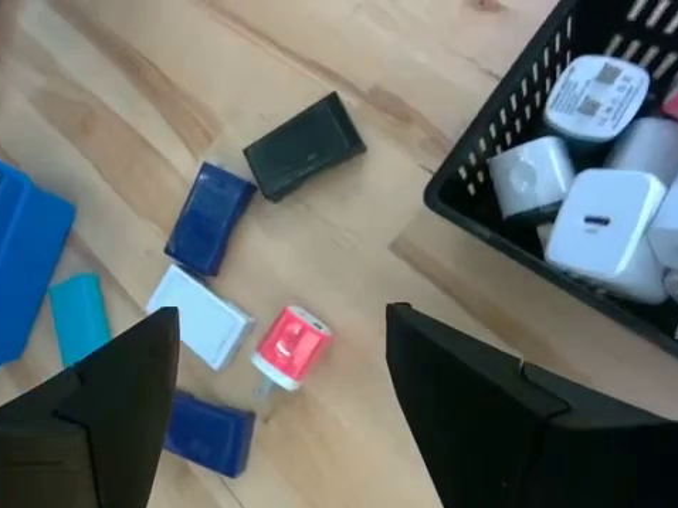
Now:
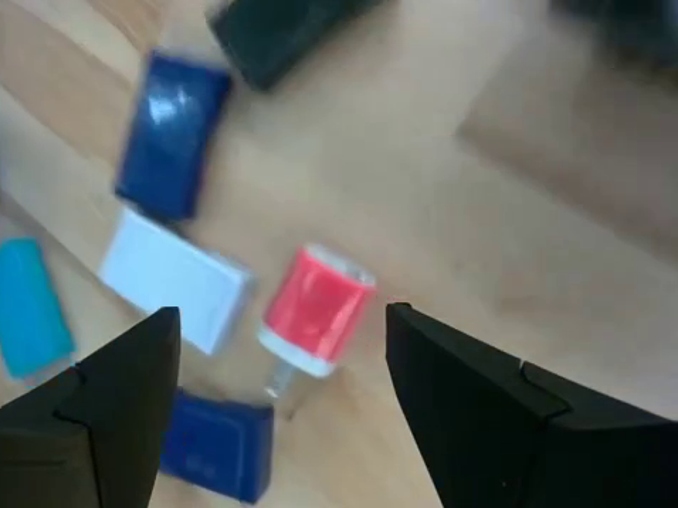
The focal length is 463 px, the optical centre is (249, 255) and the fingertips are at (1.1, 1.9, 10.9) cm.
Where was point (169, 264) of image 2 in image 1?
[197, 306]
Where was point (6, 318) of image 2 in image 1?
[68, 331]
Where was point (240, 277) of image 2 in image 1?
[244, 320]
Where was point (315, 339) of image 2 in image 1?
[289, 366]
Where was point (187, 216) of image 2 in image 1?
[214, 275]
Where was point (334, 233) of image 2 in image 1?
[310, 299]
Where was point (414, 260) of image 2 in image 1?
[358, 323]
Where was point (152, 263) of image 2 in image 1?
[185, 303]
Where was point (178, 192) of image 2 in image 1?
[209, 257]
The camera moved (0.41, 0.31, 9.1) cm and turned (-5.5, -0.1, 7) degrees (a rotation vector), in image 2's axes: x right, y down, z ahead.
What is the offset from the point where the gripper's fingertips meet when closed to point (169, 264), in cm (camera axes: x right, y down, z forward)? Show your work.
Match in image 1: (197, 306)
Lens distortion: small
With the camera's turn undone = (197, 306) rotated by (5.5, 0.1, -7) degrees = (202, 267)
Disparity in x = 202 - 169 = 33 px
Pixels from centre = 202 - 249 = -47 px
Depth = (focal length · move right - pixels from centre · move ahead) / disparity = (463 · 0.41 - (-47) · 9.1) / 33 = (189.83 - (-427.7)) / 33 = 617.53 / 33 = 18.7 cm
Right of the camera = (x - centre x) · depth / focal length = (169 - 249) · 18.7 / 463 = -3.2 cm
Down from the camera = (y - centre y) · depth / focal length = (264 - 255) · 18.7 / 463 = 0.4 cm
Offset = (right, down, depth) - fingertips = (-3.2, 0.4, 18.7) - (1.1, 1.9, 10.9) = (-4.3, -1.5, 7.8) cm
Between the fingers? no
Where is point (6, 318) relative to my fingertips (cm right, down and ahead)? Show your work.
Match in image 1: (68, 331)
Lens distortion: small
With the camera's turn undone = (68, 331) rotated by (5.5, 0.1, -7) degrees = (79, 307)
Disparity in x = 79 - 6 = 73 px
Pixels from centre = 79 - 249 = -170 px
Depth = (focal length · move right - pixels from centre · move ahead) / disparity = (463 · 0.41 - (-170) · 9.1) / 73 = (189.83 - (-1547)) / 73 = 1736.83 / 73 = 23.8 cm
Right of the camera = (x - centre x) · depth / focal length = (6 - 249) · 23.8 / 463 = -12.5 cm
Down from the camera = (y - centre y) · depth / focal length = (318 - 255) · 23.8 / 463 = 3.2 cm
Offset = (right, down, depth) - fingertips = (-12.5, 3.2, 23.8) - (1.1, 1.9, 10.9) = (-13.6, 1.3, 12.9) cm
Between the fingers? no
